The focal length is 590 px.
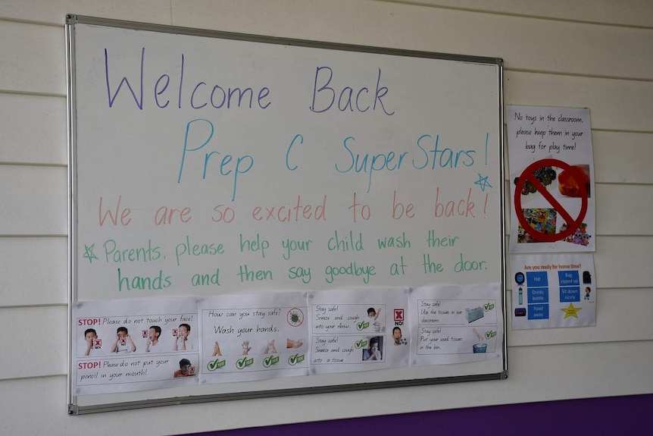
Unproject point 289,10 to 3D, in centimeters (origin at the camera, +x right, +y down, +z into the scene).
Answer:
(-12, -64, 183)

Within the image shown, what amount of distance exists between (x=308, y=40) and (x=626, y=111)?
1.21m

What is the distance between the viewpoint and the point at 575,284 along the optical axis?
81.4 inches

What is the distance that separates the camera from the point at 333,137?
6.04 feet

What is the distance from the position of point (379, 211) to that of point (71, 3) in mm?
1071

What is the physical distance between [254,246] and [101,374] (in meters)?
0.55

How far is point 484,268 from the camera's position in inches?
77.4

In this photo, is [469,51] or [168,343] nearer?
[168,343]

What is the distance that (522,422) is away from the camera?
2018 millimetres

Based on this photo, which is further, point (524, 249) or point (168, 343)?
point (524, 249)

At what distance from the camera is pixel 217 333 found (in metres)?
1.71

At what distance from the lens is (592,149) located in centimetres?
212

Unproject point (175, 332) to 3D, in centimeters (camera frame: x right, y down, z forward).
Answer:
(-43, 32, 167)

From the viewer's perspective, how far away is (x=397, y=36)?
193cm

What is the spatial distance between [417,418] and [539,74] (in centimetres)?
125

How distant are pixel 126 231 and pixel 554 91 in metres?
1.51

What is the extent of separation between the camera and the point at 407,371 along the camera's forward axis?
188 cm

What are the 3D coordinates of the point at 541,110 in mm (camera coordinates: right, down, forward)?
(750, -376, 2064)

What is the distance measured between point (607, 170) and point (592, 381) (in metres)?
0.76

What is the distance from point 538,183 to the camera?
6.71 feet
